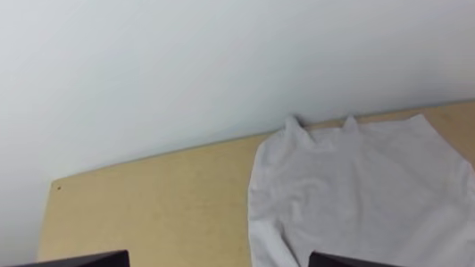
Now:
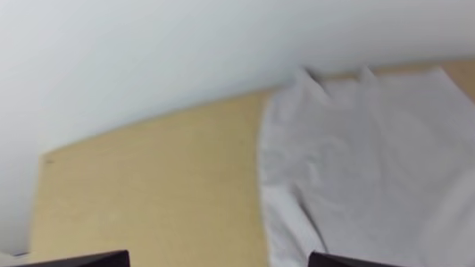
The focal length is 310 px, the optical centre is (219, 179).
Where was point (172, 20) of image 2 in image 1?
[177, 69]
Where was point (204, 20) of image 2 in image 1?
[205, 71]
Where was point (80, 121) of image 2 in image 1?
[89, 154]
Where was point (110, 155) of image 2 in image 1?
[115, 187]
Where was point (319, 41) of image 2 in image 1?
[307, 91]
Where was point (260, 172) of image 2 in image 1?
[248, 208]
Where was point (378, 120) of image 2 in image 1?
[357, 164]
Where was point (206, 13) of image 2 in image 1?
[207, 65]
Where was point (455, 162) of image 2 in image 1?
[429, 200]
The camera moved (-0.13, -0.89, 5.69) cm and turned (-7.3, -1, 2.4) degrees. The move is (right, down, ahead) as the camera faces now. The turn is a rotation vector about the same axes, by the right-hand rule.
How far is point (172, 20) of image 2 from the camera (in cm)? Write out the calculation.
Same point in image 1: (177, 69)
Lens distortion: too large to triangulate
Estimated depth ≈ 39.4 cm
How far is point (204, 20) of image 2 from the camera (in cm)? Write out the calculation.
Same point in image 1: (205, 71)
Lens distortion: too large to triangulate
Estimated depth ≈ 40.6 cm
